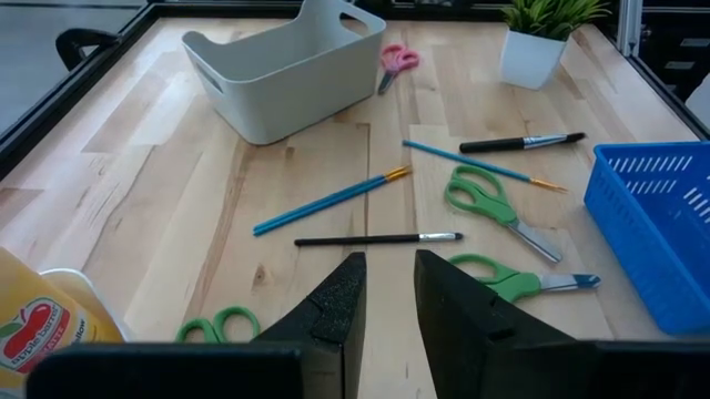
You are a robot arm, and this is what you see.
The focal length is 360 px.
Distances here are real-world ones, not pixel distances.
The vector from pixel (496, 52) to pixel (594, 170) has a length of 0.291 metres.
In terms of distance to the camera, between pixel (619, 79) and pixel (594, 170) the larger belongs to pixel (619, 79).
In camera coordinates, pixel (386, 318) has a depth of 0.260 metres.
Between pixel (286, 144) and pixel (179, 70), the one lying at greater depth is pixel (179, 70).
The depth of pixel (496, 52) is 0.522 metres.
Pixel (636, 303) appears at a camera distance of 0.267 metres.
